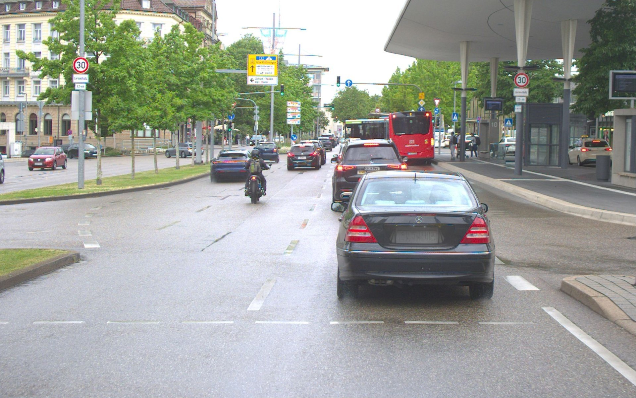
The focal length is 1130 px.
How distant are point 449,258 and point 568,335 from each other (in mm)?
1695

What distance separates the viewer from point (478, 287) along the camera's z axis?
11940 millimetres

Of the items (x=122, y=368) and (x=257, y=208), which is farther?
(x=257, y=208)

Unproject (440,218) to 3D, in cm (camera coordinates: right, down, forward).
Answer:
(121, 23, 1108)

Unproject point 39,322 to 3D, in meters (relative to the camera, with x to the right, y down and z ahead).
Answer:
(-2.56, 1.18, 10.52)

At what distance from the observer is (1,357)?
879 centimetres

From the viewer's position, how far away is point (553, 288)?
13.1m

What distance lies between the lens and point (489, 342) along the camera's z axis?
933 centimetres

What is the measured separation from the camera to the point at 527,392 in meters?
7.48

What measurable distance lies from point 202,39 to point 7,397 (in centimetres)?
6107

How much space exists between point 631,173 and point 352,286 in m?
27.0

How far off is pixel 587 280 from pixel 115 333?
556cm

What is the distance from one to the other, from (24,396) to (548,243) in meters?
12.6

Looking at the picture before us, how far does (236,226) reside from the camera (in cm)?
2341

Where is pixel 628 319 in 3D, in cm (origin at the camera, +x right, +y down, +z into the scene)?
(287, 114, 1043)

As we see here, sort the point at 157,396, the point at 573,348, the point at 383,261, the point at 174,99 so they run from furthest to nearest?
the point at 174,99 > the point at 383,261 > the point at 573,348 > the point at 157,396

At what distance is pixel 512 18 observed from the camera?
2182 inches

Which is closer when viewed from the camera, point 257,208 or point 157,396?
point 157,396

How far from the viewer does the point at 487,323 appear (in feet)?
34.4

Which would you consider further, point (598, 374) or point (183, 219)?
point (183, 219)

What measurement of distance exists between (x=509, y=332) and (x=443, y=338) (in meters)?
0.78

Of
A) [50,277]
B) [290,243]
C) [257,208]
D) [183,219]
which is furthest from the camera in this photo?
[257,208]

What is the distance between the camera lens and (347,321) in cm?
1057
